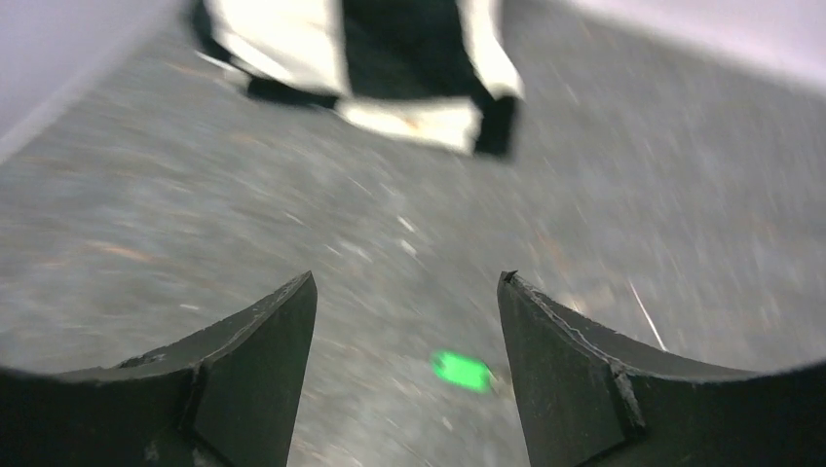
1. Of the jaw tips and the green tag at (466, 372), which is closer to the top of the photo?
The jaw tips.
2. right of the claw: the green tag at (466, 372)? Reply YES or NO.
YES.
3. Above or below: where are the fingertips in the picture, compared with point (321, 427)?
Above.
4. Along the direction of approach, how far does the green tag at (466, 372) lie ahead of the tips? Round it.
5 cm.
